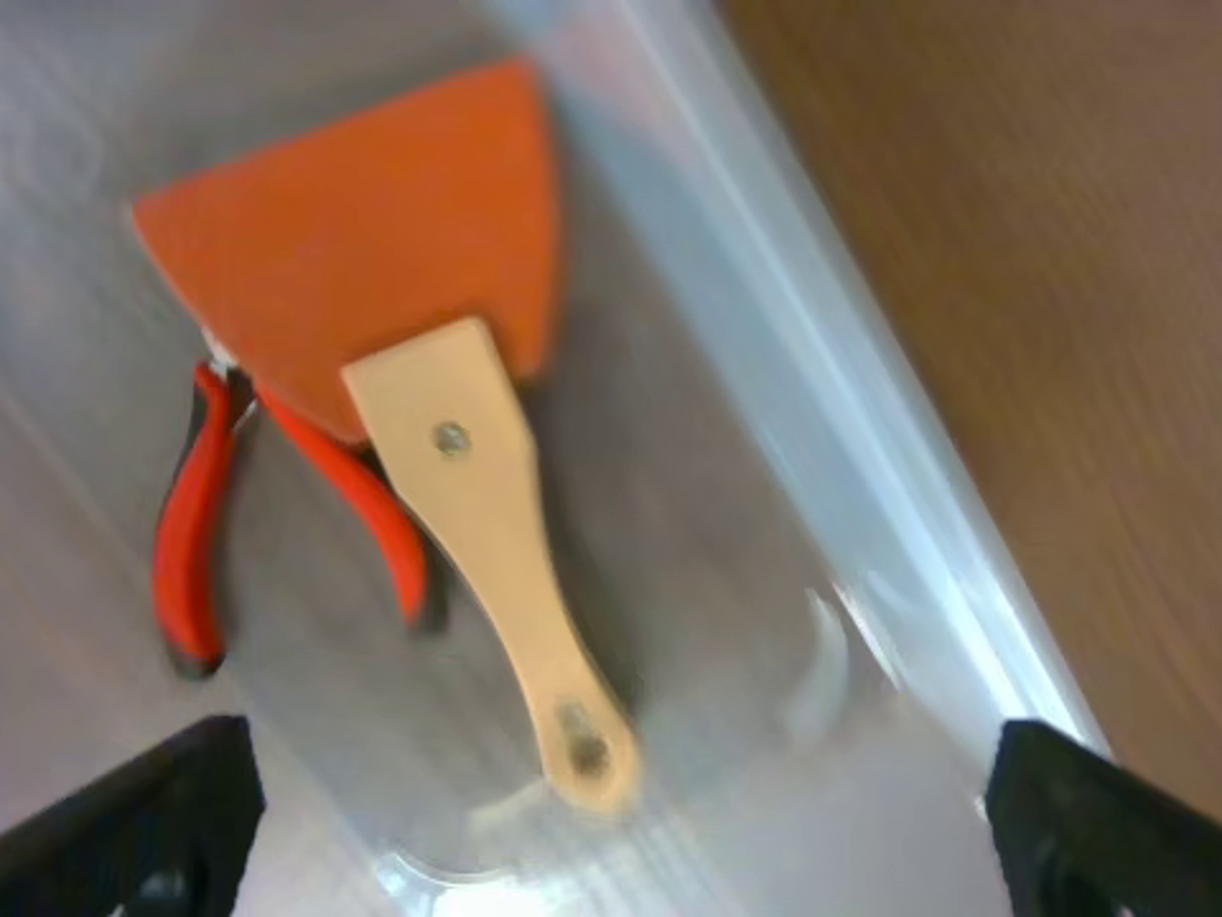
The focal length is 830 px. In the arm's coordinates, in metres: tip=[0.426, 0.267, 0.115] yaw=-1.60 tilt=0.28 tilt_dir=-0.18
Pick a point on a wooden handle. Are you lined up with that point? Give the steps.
Wooden handle: at (431, 390)
Going straight down, the gripper lands at: (595, 513)
Gap right in the picture ≈ -0.039 m
Gap up in the picture ≈ 0.034 m
Picture right, in the arm's axes = (cos(yaw), sin(yaw)) = (cos(-1.60), sin(-1.60)) = (-0.029, -1.000)
Picture up, in the arm's axes = (-sin(yaw), cos(yaw)) = (1.000, -0.029)
Move = gap right * picture right + gap up * picture up = -0.039 * (-0.029, -1.000) + 0.034 * (1.000, -0.029) = (0.035, 0.038) m
Goal = tip + move = (0.426, 0.267) + (0.035, 0.038) = (0.461, 0.305) m
Distance to move = sqrt(0.035^2 + 0.038^2) = 0.052 m
Lined up (within 0.02 m)? 0.052 >= 0.02, so no
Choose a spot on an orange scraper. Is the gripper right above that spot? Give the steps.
Orange scraper: at (357, 245)
Going straight down, the gripper lands at: (595, 513)
Gap right in the picture ≈ -0.057 m
Gap up in the picture ≈ 0.068 m
Picture right, in the arm's axes = (cos(yaw), sin(yaw)) = (cos(-1.60), sin(-1.60)) = (-0.029, -1.000)
Picture up, in the arm's axes = (-sin(yaw), cos(yaw)) = (1.000, -0.029)
Move = gap right * picture right + gap up * picture up = -0.057 * (-0.029, -1.000) + 0.068 * (1.000, -0.029) = (0.070, 0.055) m
Goal = tip + move = (0.426, 0.267) + (0.070, 0.055) = (0.496, 0.322) m
Distance to move = sqrt(0.070^2 + 0.055^2) = 0.089 m
Lined up (within 0.02 m)? 0.089 >= 0.02, so no
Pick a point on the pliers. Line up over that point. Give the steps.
Pliers: at (227, 396)
Going straight down, the gripper lands at: (595, 513)
Gap right in the picture ≈ -0.094 m
Gap up in the picture ≈ 0.031 m
Picture right, in the arm's axes = (cos(yaw), sin(yaw)) = (cos(-1.60), sin(-1.60)) = (-0.029, -1.000)
Picture up, in the arm's axes = (-sin(yaw), cos(yaw)) = (1.000, -0.029)
Move = gap right * picture right + gap up * picture up = -0.094 * (-0.029, -1.000) + 0.031 * (1.000, -0.029) = (0.034, 0.093) m
Goal = tip + move = (0.426, 0.267) + (0.034, 0.093) = (0.460, 0.360) m
Distance to move = sqrt(0.034^2 + 0.093^2) = 0.099 m
Lined up to begin with (within 0.02 m)? 0.099 >= 0.02, so no
